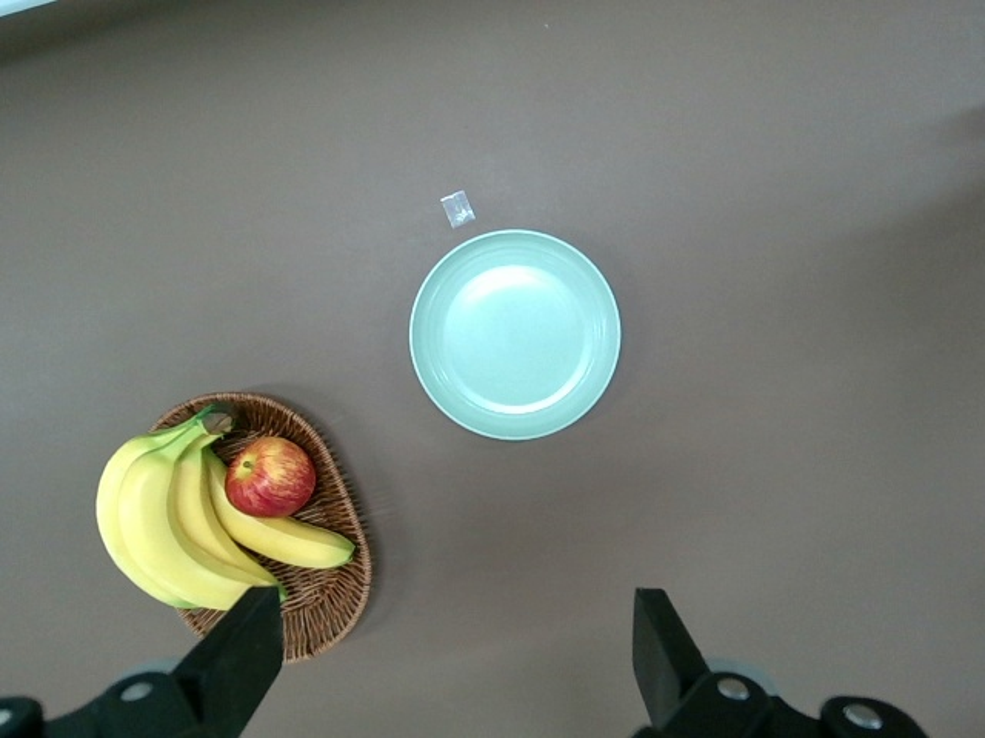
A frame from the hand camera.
Prompt: Could a parallel gripper set to 10 cm close around the plate at (514,315)?
Response: Nope

Prompt: Can you tell how far the plate at (514,315) is from the camera? Measure in cm. A rough figure will do. Tell me briefly.
Response: Roughly 58 cm.

